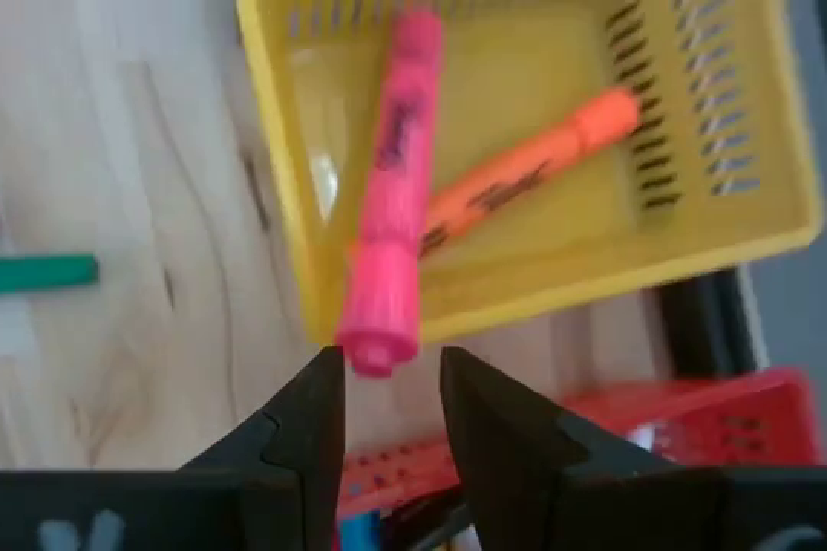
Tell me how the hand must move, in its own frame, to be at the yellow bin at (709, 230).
Right: 4.5 in / up: 0.5 in / forward: 2.7 in.
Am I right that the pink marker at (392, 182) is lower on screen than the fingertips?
No.
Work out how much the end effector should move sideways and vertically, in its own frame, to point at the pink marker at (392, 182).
Right: 0.1 in / up: 1.2 in.
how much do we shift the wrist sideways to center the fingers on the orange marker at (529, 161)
Right: 2.0 in.
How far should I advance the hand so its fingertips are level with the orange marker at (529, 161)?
3.0 in.
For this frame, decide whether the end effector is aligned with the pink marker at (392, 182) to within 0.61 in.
No.
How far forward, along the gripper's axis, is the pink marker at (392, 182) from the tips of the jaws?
1.7 in.
